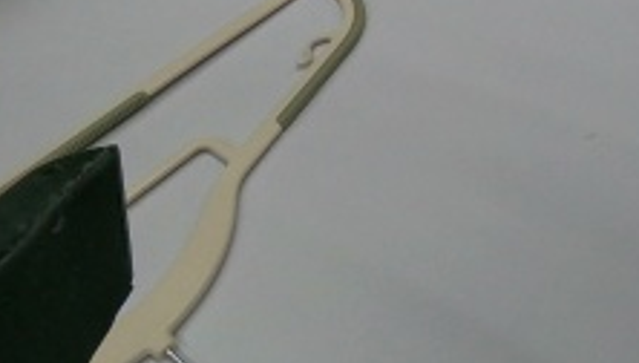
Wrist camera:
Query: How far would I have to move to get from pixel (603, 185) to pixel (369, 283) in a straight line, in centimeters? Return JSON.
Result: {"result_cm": 9.7}
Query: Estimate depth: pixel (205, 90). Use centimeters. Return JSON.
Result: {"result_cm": 31.5}
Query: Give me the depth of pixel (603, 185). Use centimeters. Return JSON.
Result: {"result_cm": 23.5}
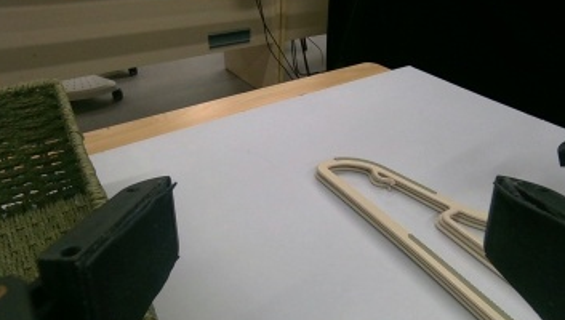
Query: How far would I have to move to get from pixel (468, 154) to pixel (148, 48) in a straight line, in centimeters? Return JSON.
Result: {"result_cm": 130.1}
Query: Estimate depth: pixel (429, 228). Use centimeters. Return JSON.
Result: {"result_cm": 34.3}
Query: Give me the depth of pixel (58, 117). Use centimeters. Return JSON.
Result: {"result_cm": 32.3}
